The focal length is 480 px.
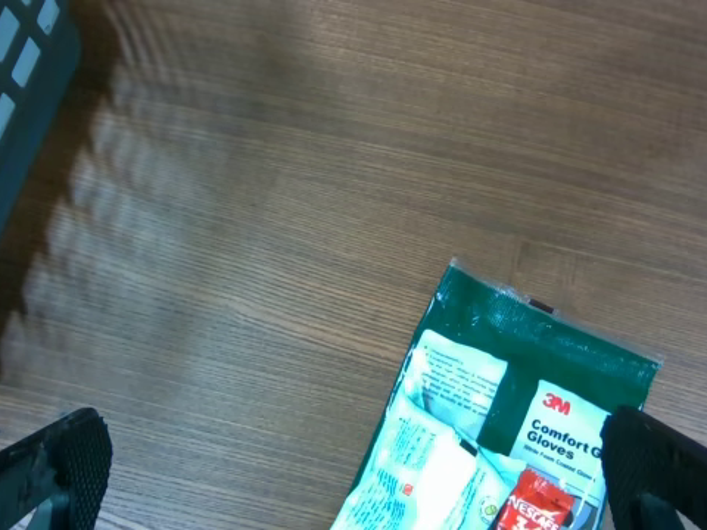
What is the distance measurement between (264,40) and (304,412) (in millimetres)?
259

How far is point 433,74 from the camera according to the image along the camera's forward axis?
0.340m

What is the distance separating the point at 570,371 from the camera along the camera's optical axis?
27.8cm

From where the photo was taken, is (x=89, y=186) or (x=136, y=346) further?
(x=89, y=186)

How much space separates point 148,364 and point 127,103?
0.179 metres

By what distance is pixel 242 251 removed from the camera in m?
0.304

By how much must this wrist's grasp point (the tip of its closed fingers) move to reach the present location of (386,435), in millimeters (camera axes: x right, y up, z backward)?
(18, -61, -171)

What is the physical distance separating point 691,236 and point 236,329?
0.995ft

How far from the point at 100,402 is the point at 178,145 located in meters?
0.170

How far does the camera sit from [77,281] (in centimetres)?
29.8

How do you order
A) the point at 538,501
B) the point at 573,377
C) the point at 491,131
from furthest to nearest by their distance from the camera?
the point at 491,131 → the point at 573,377 → the point at 538,501

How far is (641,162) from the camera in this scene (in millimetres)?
326

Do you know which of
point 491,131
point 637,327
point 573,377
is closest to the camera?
point 573,377

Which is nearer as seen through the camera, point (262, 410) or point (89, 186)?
point (262, 410)

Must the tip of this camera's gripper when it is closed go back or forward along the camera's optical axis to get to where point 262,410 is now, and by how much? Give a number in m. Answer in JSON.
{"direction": "forward", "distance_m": 0.186}

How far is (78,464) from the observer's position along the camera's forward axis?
0.280ft

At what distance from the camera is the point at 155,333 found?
290mm

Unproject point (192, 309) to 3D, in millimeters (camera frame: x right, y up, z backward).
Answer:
(-99, -28, -294)

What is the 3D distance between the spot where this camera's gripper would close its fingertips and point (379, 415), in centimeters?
19.4

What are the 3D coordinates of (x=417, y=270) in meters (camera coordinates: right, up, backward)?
(0.041, -0.003, -0.304)

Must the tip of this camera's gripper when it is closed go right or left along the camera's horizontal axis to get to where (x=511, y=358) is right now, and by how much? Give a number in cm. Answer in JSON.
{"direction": "right", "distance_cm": 9.3}

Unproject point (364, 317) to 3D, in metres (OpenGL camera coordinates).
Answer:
(0.007, -0.032, -0.295)

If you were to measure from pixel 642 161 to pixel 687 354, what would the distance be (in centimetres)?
13.2

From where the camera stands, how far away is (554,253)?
0.308 metres

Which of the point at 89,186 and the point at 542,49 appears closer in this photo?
the point at 89,186

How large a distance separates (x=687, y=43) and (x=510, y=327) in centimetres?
26.4

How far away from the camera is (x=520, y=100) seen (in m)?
0.336
